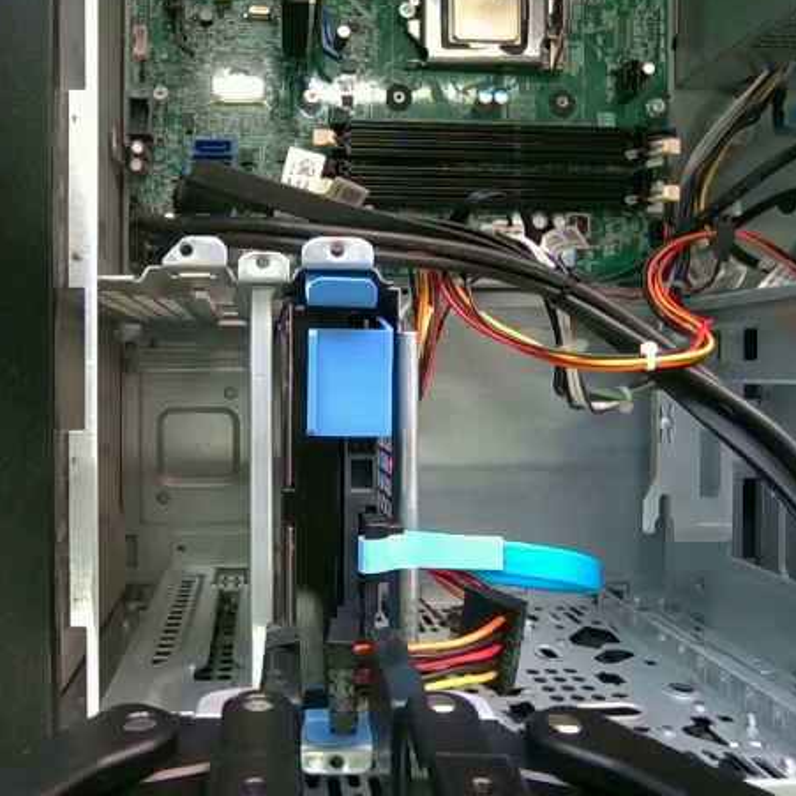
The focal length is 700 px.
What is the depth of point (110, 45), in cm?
27.9
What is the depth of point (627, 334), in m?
0.24
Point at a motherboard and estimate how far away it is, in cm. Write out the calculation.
Location: (426, 76)
Endpoints: (129, 112), (666, 112)
Size in pixels = 666 − 129 = 537 px
Real size ≈ 24.1 cm
Depth = focal length × real size / size in pixels = 700 × 24.1 / 537 = 31.4 cm
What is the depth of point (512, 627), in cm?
17.2
